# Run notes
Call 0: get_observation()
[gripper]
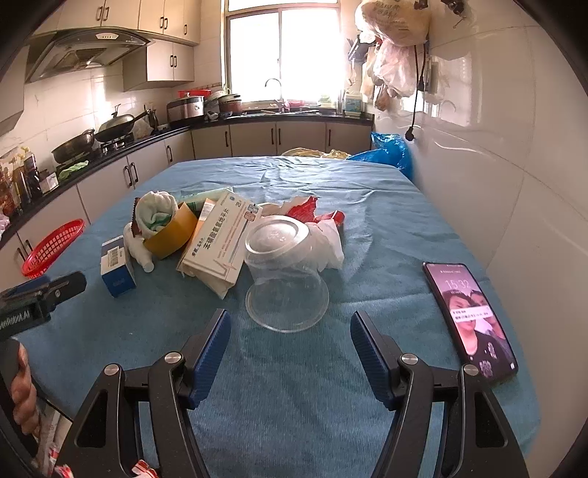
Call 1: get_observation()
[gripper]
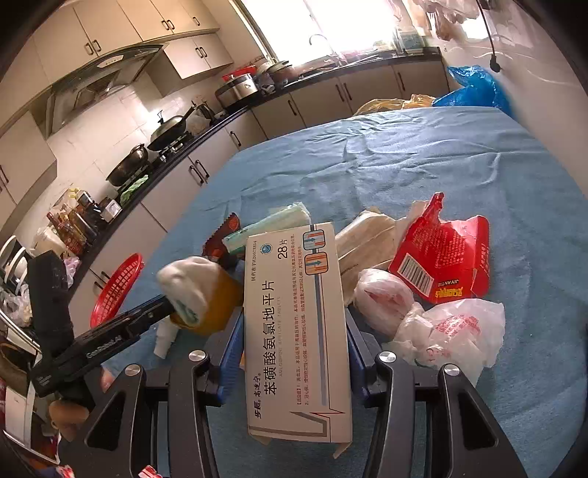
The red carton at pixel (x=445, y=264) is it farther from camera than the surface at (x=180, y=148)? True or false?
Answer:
False
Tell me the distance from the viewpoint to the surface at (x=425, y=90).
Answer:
Around 911 mm
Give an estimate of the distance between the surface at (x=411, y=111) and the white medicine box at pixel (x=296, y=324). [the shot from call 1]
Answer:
Around 479 mm
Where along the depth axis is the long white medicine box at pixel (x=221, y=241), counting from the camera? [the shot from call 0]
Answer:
Around 207 mm
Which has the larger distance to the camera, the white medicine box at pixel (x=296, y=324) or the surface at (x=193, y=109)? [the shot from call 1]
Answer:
The surface at (x=193, y=109)
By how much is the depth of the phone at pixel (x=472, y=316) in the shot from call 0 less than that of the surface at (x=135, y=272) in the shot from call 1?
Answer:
185 mm
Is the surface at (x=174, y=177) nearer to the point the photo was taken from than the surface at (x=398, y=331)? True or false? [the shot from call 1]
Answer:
False
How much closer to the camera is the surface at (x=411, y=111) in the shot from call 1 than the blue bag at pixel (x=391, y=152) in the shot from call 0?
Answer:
437 mm
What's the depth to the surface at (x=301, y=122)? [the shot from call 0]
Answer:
Around 1428 mm
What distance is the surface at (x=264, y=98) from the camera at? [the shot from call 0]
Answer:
Around 1820 mm
